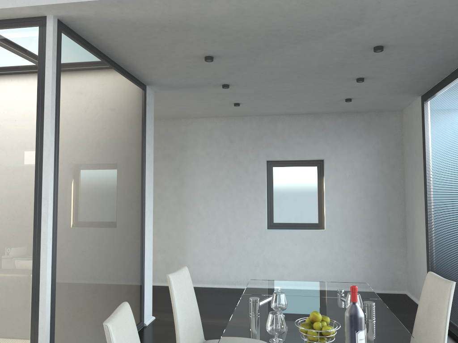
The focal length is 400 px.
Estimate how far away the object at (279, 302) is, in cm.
230.0
